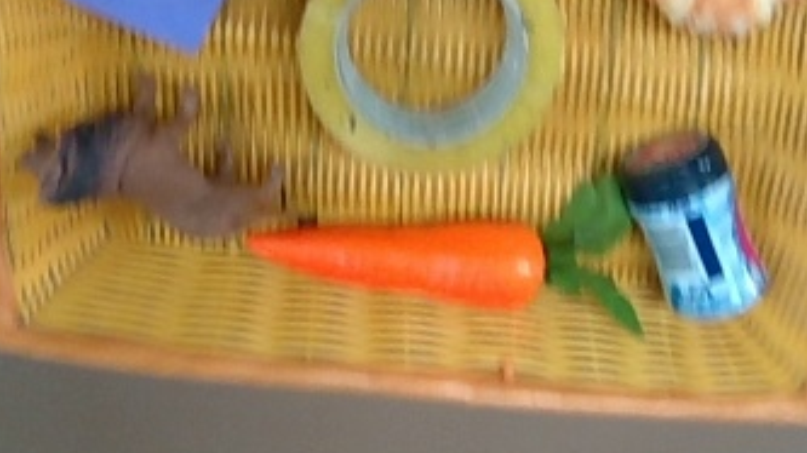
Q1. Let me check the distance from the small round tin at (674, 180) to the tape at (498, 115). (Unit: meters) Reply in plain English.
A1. The small round tin at (674, 180) and the tape at (498, 115) are 0.09 m apart.

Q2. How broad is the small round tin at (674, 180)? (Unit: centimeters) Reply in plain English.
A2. The real-world width of the small round tin at (674, 180) is close to 4 cm.

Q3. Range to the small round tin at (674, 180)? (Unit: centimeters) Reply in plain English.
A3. Seen from the camera, the small round tin at (674, 180) lies at a depth of 42 cm.

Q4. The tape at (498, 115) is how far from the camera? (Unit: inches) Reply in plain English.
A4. The range from the camera to the tape at (498, 115) is 16 in.

